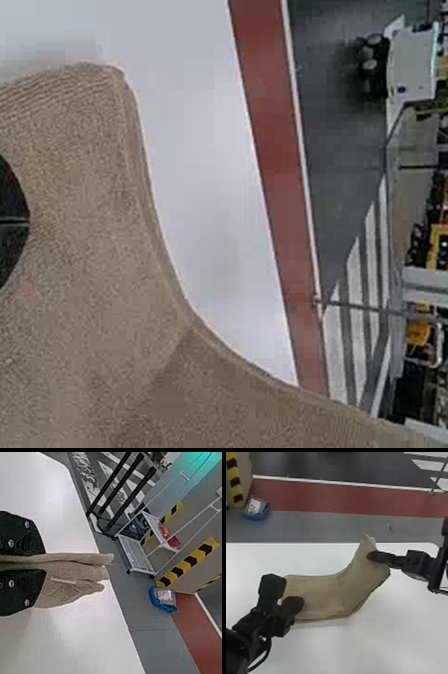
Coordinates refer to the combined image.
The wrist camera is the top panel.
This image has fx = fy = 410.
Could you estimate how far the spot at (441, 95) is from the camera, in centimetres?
805.0 centimetres
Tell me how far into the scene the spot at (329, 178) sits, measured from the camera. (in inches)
150.9 inches
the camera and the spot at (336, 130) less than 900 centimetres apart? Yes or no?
yes
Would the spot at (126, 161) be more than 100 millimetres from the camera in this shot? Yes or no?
yes
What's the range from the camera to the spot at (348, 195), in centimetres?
448.3 centimetres
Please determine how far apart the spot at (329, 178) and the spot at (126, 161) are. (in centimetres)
371.8 centimetres
